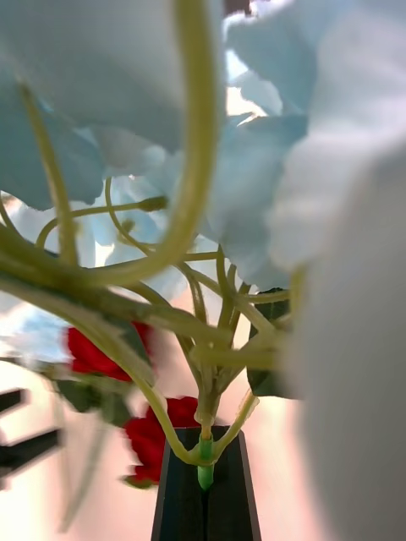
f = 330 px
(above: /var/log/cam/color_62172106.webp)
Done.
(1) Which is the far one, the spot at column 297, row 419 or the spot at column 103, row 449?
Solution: The spot at column 103, row 449.
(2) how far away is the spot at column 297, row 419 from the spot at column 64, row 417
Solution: 345 mm.
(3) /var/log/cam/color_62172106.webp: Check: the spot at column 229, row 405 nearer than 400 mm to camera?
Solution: Yes.
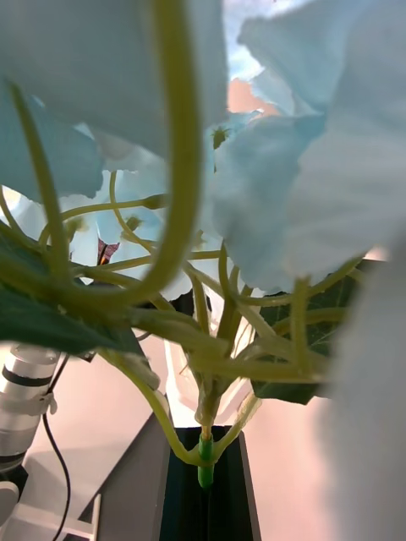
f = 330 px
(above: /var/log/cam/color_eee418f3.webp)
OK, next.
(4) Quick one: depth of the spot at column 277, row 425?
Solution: 515 mm.
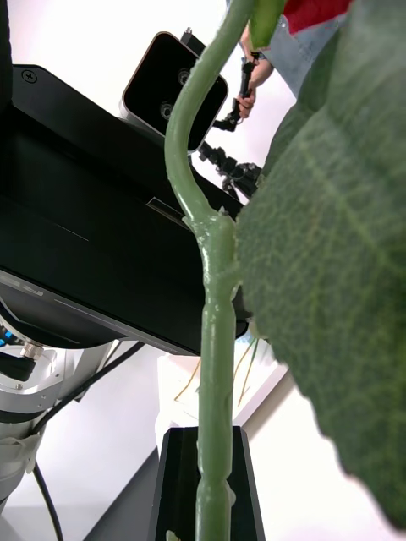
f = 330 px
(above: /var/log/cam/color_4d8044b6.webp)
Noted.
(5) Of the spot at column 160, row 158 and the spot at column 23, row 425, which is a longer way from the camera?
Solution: The spot at column 23, row 425.
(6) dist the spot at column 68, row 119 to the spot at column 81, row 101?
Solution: 9 mm.
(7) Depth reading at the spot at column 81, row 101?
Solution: 112 mm.
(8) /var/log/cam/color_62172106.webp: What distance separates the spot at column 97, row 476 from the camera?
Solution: 406 mm.
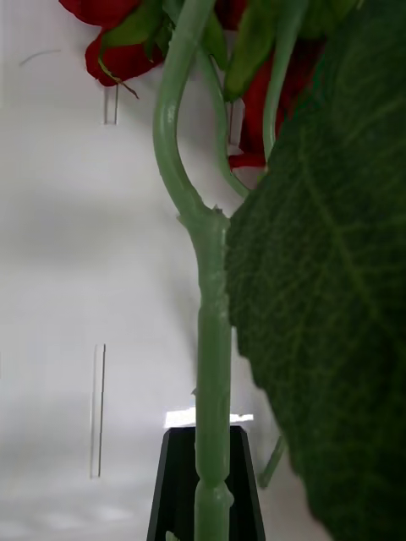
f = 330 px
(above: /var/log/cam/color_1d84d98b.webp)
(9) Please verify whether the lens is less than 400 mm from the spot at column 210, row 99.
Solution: Yes.
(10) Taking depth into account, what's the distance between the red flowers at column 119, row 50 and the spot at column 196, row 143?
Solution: 49 mm.
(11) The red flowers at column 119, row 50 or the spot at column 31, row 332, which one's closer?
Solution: The red flowers at column 119, row 50.
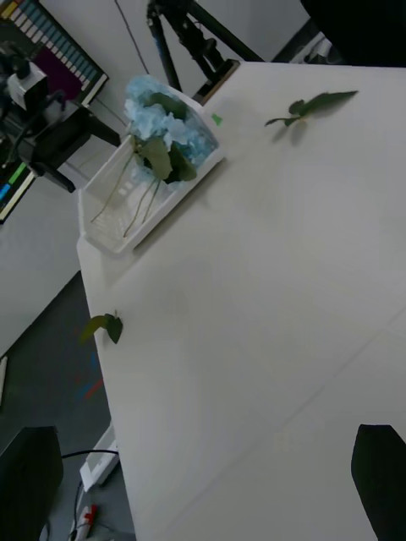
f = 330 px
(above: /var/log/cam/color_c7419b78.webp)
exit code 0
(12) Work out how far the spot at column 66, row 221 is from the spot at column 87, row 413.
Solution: 1459 mm.
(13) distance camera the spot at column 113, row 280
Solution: 788 mm.
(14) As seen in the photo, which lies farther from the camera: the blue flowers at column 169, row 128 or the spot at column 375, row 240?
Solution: The blue flowers at column 169, row 128.
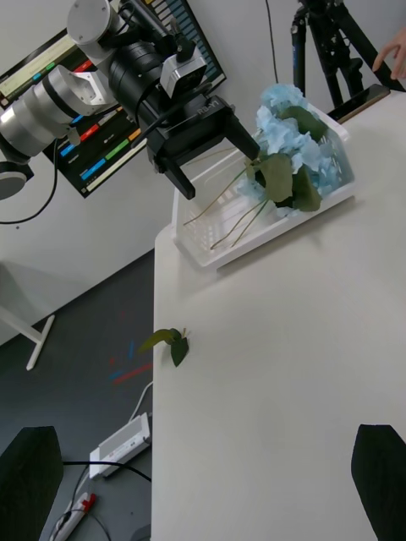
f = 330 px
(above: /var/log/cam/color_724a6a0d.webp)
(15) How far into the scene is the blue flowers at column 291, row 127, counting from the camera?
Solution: 614 mm.
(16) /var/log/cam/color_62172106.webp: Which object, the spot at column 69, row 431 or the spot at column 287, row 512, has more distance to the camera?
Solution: The spot at column 69, row 431.
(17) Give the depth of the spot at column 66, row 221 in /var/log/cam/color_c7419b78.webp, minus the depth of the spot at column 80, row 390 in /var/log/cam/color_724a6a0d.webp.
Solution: 499 mm.
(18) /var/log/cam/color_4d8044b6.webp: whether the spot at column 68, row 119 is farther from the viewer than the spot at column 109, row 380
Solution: No.
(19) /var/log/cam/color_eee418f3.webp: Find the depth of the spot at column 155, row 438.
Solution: 2529 mm.
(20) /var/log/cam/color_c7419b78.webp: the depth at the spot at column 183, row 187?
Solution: 704 mm.
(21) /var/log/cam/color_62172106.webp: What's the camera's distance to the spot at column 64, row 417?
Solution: 460 mm.
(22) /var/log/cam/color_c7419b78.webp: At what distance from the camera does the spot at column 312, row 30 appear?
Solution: 2328 mm.
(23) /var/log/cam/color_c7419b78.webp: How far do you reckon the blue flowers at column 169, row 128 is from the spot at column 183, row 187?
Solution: 119 mm.
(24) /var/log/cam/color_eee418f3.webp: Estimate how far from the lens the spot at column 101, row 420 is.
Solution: 2661 mm.
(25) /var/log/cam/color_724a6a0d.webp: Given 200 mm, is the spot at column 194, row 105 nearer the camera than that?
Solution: No.
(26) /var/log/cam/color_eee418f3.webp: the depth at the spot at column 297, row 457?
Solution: 453 mm.
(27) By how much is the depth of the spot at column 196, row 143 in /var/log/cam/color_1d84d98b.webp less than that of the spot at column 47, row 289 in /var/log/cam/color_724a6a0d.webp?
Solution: 2871 mm.
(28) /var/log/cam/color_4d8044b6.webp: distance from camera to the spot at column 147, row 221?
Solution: 117 mm.
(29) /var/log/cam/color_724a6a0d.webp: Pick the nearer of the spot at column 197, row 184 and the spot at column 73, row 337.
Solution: The spot at column 197, row 184.
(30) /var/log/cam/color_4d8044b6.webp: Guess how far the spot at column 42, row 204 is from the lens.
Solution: 100 mm.
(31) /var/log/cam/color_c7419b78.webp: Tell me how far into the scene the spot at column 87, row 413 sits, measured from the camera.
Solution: 1860 mm.
